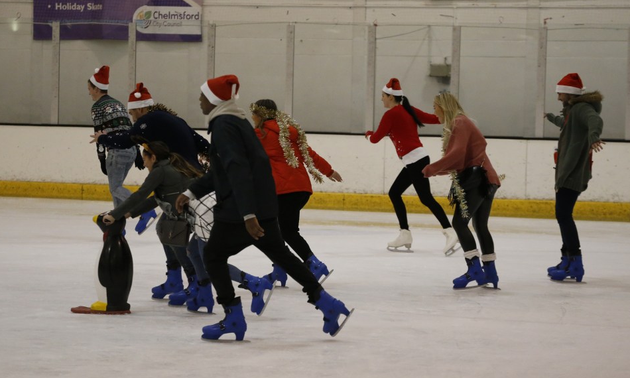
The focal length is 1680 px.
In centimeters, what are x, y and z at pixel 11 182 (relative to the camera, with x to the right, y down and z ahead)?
(-468, -11, 2598)

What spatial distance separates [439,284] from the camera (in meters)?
12.5

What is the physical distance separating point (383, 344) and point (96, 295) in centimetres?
293

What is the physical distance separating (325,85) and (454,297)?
16.4 m

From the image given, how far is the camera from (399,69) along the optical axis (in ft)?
91.0

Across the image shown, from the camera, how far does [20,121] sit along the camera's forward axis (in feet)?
94.2

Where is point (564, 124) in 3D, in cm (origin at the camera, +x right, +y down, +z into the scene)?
(195, -50, 1314)

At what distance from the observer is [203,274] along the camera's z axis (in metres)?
9.90

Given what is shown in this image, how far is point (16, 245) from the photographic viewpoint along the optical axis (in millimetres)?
15412

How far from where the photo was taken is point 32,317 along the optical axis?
9367mm

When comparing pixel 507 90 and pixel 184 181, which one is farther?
pixel 507 90

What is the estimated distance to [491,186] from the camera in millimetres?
12103

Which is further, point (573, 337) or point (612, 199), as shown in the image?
point (612, 199)

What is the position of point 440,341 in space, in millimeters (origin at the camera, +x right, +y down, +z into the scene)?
(653, 794, 8751)

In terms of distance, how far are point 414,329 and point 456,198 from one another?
2.94 meters

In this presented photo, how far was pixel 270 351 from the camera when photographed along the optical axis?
8.13m

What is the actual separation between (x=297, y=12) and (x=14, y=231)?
14381mm

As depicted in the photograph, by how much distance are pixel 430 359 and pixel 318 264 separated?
3793 millimetres

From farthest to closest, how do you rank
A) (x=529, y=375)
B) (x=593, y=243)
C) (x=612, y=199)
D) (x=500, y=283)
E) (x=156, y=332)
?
(x=612, y=199) > (x=593, y=243) > (x=500, y=283) > (x=156, y=332) > (x=529, y=375)

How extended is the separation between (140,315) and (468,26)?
17286mm

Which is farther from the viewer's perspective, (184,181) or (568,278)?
(568,278)

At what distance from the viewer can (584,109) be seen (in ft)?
42.2

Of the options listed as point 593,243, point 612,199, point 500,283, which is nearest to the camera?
point 500,283
